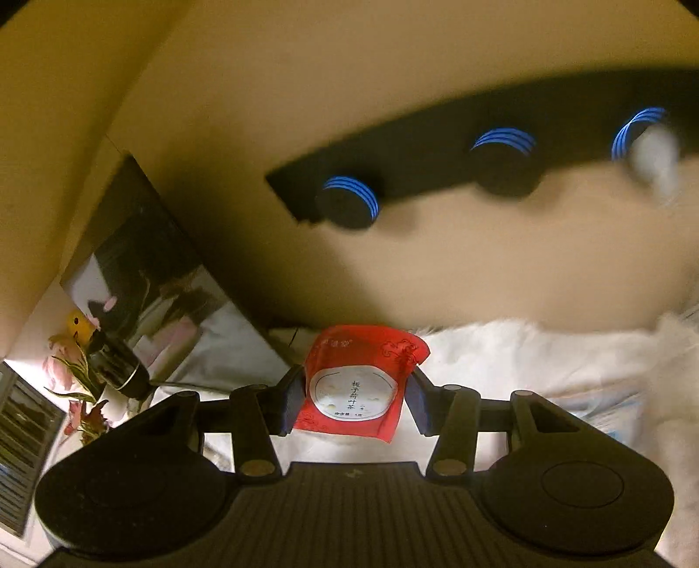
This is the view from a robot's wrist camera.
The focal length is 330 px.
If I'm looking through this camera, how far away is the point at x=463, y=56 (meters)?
0.184 m.
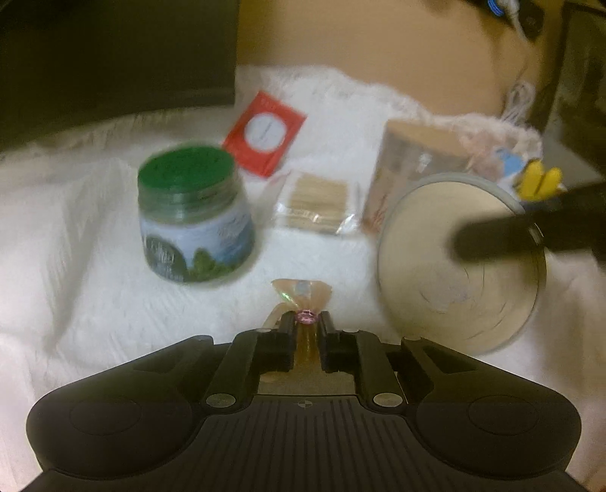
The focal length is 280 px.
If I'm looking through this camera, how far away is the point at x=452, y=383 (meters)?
0.061 m.
